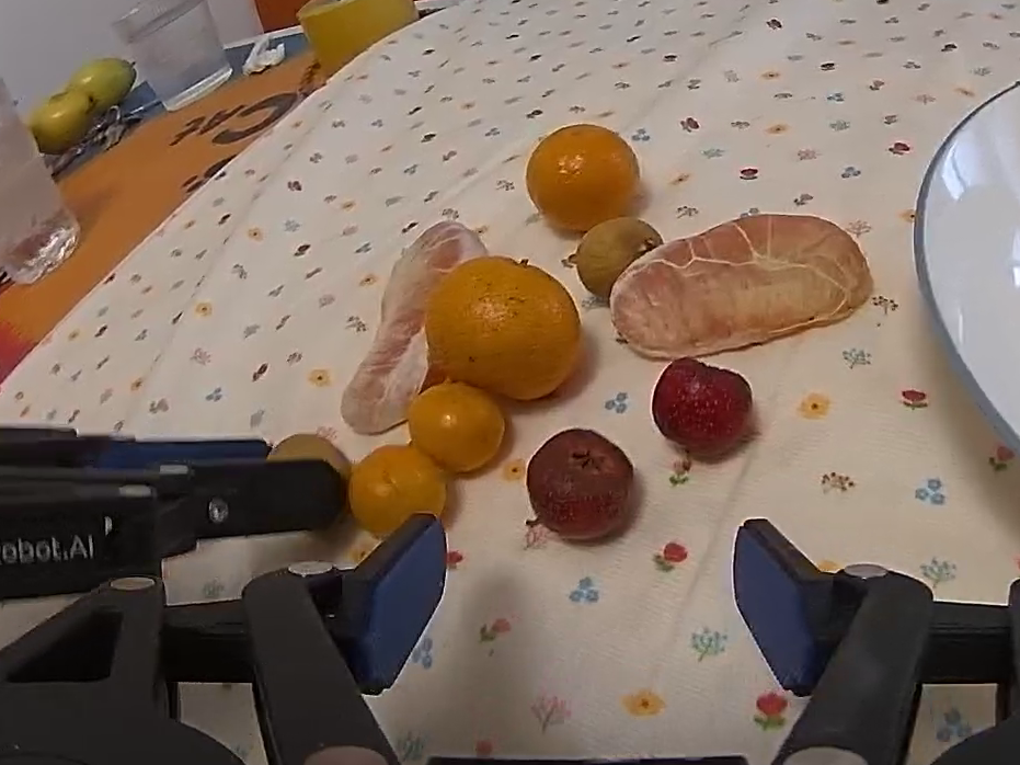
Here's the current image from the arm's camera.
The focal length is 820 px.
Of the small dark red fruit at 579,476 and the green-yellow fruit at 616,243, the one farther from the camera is the green-yellow fruit.
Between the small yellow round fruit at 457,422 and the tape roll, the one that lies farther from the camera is the tape roll.
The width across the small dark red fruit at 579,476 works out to 1 inch.
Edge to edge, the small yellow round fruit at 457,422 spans 1 inch.
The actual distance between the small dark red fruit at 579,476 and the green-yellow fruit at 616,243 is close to 3 inches.
